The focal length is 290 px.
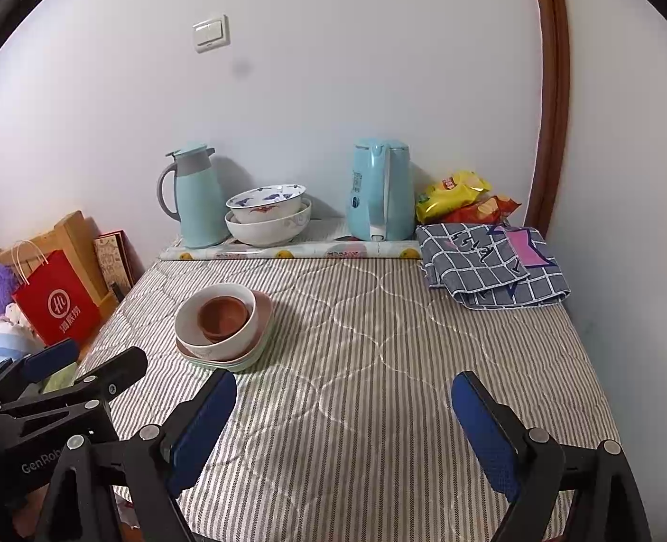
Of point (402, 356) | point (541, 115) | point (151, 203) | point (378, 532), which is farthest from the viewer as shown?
point (151, 203)

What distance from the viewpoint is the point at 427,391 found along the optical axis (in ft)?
1.08

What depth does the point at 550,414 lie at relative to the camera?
26.6 centimetres

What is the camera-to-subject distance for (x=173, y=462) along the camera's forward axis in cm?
6.2

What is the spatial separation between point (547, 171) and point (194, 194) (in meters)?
0.86

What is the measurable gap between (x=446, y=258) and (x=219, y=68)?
26.41 inches

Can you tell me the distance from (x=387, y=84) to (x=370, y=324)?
52.3 cm

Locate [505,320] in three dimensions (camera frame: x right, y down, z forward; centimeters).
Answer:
(27.9, 7.7, 41.0)

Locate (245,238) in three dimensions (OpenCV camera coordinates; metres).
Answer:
(-0.183, -0.070, 0.589)

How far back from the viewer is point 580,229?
483 millimetres

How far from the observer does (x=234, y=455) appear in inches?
10.83

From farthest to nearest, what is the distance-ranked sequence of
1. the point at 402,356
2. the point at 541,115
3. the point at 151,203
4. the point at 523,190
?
the point at 151,203, the point at 523,190, the point at 541,115, the point at 402,356

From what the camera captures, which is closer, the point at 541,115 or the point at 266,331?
the point at 266,331

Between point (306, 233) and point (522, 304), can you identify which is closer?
point (522, 304)

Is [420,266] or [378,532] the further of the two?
[420,266]

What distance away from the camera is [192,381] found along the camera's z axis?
36.1 cm

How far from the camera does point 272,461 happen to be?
27.1 cm

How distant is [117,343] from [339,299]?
433 millimetres

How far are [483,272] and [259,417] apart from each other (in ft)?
1.34

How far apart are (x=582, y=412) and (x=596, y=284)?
32.5 cm

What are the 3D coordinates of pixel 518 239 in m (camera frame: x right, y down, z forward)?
(0.358, -0.068, 0.485)

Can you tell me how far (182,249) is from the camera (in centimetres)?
65.0

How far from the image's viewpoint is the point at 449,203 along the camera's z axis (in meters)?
0.58
